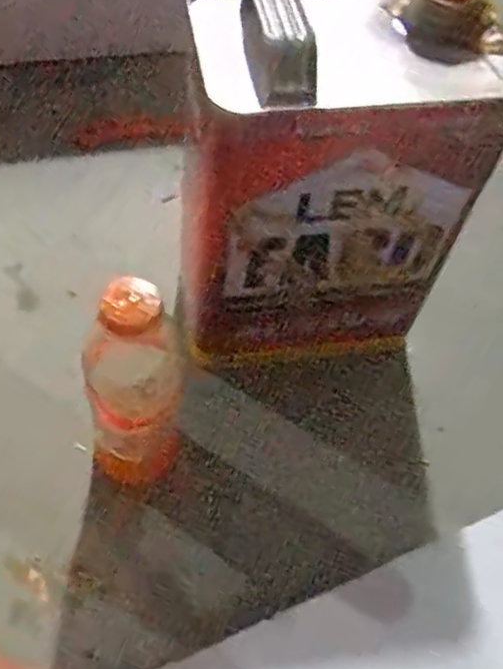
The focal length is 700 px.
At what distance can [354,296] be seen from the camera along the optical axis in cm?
47.7

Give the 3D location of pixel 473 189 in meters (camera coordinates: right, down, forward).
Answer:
(0.125, -0.083, 0.405)

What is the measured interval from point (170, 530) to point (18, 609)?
0.103m

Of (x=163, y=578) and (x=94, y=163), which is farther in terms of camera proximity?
(x=94, y=163)

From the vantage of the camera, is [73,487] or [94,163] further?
[94,163]

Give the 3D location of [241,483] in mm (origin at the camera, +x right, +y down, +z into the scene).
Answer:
(-8, 100, 485)

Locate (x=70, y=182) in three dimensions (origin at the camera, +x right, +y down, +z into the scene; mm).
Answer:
(-162, -137, 613)

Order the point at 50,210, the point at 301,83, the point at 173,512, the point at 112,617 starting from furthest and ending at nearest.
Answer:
the point at 50,210 → the point at 173,512 → the point at 112,617 → the point at 301,83

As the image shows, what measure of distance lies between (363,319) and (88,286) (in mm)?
216

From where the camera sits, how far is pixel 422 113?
1.116ft

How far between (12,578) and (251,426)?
0.600 ft

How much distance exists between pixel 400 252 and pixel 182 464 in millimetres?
203

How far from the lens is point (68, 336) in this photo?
1.753ft

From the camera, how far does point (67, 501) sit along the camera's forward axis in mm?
461

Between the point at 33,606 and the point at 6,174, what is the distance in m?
0.363

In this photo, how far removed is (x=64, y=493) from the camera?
1.519 feet

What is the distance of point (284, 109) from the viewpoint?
32.7cm

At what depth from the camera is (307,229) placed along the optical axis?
41.0cm

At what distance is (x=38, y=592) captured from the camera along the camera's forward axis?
42.8cm

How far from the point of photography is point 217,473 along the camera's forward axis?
0.487 m

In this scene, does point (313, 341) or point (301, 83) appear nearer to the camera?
point (301, 83)

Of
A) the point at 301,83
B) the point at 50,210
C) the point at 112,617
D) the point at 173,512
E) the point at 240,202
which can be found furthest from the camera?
the point at 50,210

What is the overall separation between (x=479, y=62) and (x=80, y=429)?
33.5 centimetres
